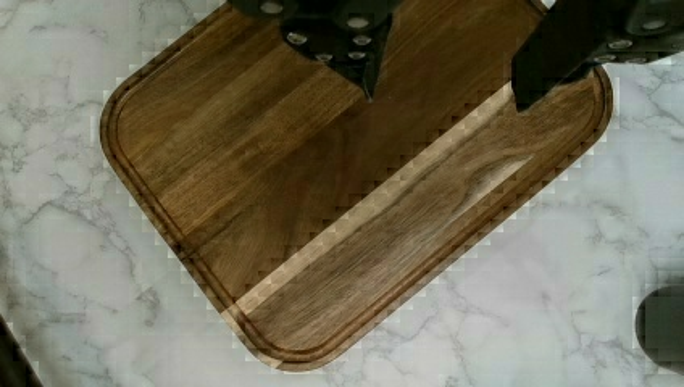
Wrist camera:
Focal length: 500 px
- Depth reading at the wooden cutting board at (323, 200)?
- 432 millimeters.
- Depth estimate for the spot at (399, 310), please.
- I'd say 429 millimeters.
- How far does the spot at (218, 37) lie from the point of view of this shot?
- Close to 461 millimeters.
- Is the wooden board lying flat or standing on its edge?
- Lying flat
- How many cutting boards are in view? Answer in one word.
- One
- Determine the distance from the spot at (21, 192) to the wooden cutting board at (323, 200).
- ~282 millimeters
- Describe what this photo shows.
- A brown wooden cutting board with rounded corners and a groove around its border is seen from above on a pale, marble-patterned surface. Black gripper parts reach in from the top of the view. Part of a dark, rounded object shows at the right edge.
